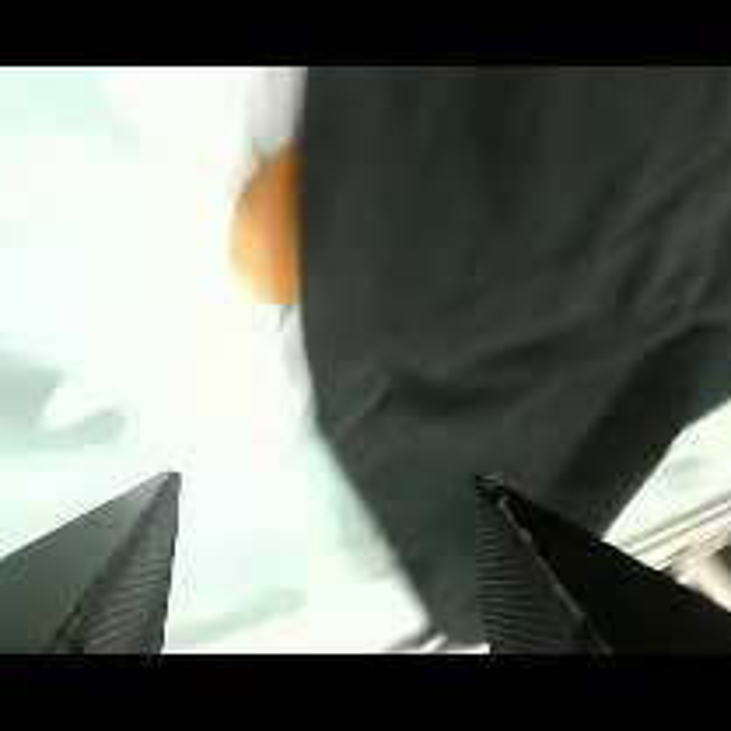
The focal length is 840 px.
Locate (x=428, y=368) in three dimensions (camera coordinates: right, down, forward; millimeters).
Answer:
(17, 1, 227)

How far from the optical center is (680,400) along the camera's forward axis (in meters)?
0.374

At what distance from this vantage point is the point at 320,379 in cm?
19.9

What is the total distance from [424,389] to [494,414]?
0.046m

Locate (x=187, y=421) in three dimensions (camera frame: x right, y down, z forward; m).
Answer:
(-0.038, 0.012, 0.178)

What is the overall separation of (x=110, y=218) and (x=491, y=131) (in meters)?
0.087

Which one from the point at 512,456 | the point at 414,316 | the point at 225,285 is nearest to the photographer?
the point at 225,285

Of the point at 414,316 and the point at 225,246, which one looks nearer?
the point at 225,246

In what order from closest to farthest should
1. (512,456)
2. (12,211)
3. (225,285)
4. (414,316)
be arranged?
(12,211), (225,285), (414,316), (512,456)

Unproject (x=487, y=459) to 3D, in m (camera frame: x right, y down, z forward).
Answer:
(0.042, 0.032, 0.287)

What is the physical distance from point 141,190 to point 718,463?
446mm

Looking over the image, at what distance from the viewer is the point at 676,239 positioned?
27.7 cm

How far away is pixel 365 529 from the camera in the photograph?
10.32 inches

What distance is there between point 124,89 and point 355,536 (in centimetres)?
16.9

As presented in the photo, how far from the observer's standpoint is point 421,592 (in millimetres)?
323

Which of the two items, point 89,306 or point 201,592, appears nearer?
point 89,306

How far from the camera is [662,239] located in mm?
270

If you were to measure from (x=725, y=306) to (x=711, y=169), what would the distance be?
9.6cm

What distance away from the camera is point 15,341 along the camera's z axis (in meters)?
0.138

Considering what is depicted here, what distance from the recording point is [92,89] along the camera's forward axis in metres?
0.121

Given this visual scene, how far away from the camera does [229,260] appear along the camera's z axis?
0.158 m

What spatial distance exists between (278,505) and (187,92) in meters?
0.120

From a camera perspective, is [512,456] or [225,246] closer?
[225,246]
